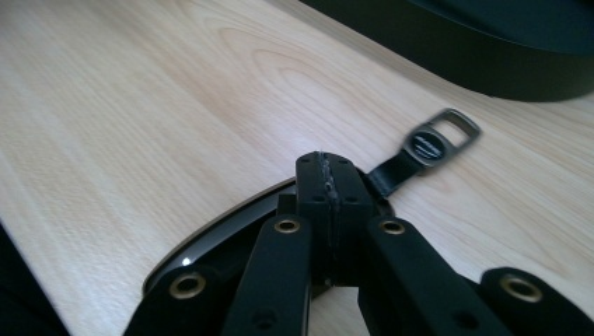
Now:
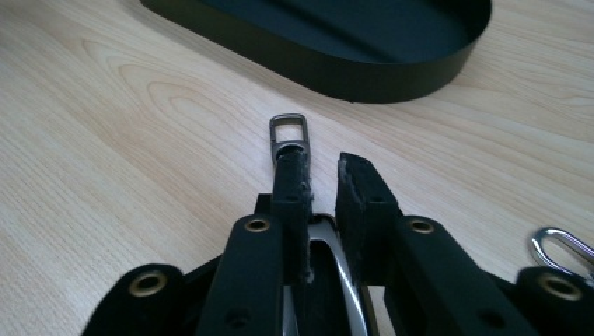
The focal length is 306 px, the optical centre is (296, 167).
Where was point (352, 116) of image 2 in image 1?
[494, 113]
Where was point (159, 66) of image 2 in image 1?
[263, 33]
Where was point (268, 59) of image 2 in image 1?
[394, 37]
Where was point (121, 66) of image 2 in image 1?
[221, 29]
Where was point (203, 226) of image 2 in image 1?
hidden
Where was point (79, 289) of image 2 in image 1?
hidden
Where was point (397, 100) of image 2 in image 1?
[547, 99]
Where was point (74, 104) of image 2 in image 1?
[172, 64]
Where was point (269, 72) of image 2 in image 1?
[390, 52]
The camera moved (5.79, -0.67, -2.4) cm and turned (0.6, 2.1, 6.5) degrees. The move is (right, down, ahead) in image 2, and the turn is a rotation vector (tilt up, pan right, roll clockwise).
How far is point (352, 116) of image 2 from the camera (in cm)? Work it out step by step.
Same point in image 1: (494, 113)
Lens distortion: small
With the camera's turn undone = (494, 113) rotated by (-0.6, -2.1, -6.5) degrees = (471, 97)
Disparity in x = 471 - 352 = 119 px
Pixels from centre = 471 - 296 = 175 px
Depth = (focal length * move right - pixels from centre * move ahead) / disparity = (306 * 5.79 - 175 * (-2.4)) / 119 = (1771.74 - (-420)) / 119 = 2191.74 / 119 = 18.4 cm
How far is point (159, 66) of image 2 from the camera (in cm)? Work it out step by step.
Same point in image 1: (263, 33)
Lens distortion: small
With the camera's turn undone = (263, 33) rotated by (-0.6, -2.1, -6.5) degrees = (237, 41)
Disparity in x = 237 - 159 = 78 px
Pixels from centre = 237 - 296 = -59 px
Depth = (focal length * move right - pixels from centre * move ahead) / disparity = (306 * 5.79 - (-59) * (-2.4)) / 78 = (1771.74 - 141.6) / 78 = 1630.14 / 78 = 20.9 cm
